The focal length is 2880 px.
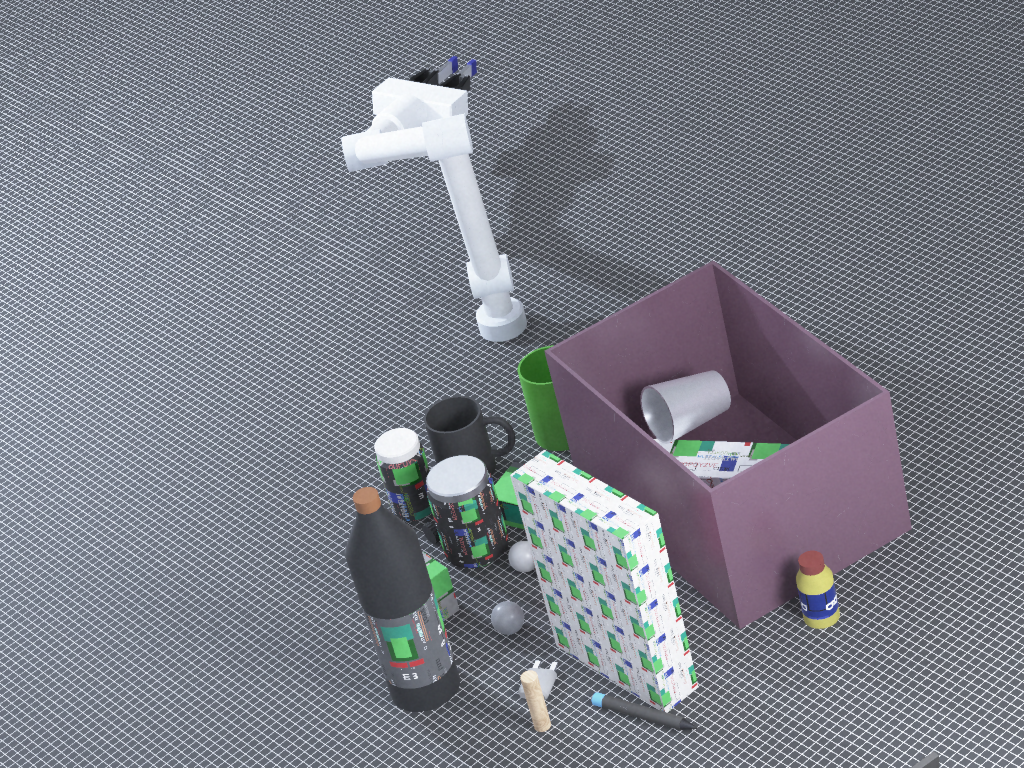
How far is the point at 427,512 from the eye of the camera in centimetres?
376.5

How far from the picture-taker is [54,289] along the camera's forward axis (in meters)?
4.39

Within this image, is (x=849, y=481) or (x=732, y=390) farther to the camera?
(x=732, y=390)

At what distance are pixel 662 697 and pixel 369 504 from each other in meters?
0.41

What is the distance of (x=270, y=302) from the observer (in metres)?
4.24

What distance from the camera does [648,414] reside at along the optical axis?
3690 mm

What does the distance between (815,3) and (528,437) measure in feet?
3.57

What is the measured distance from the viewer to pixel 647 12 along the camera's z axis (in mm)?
4664

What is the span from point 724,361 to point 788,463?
16.56 inches

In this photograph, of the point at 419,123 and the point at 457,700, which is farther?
the point at 419,123

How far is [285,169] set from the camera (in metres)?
4.52

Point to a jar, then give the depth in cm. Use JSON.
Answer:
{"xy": [466, 512], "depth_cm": 361.1}

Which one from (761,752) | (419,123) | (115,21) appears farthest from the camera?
(115,21)

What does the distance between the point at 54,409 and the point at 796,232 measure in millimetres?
1094

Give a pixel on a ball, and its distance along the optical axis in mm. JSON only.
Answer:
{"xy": [521, 557], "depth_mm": 3622}

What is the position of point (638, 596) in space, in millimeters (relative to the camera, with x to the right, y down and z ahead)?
(144, 242, 3284)

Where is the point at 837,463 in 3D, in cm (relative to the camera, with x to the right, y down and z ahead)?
(38.9, 9.5, 344.0)

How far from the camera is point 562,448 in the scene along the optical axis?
3822mm

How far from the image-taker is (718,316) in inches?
147.80
